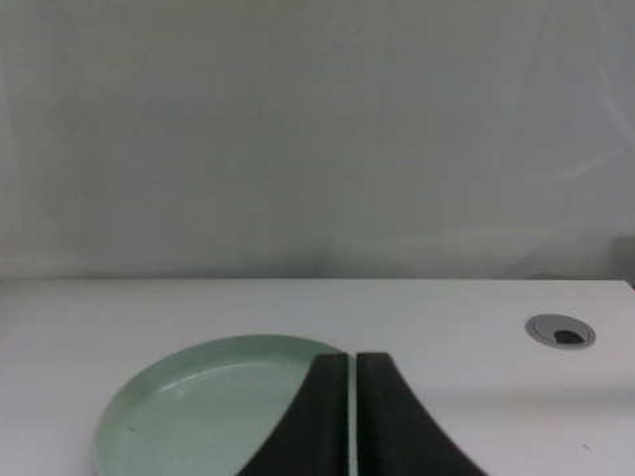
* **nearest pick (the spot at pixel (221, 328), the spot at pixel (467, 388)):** spot at pixel (467, 388)
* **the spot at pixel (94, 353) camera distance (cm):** 48.1
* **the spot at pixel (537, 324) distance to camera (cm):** 52.1
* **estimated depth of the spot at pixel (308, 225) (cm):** 60.1
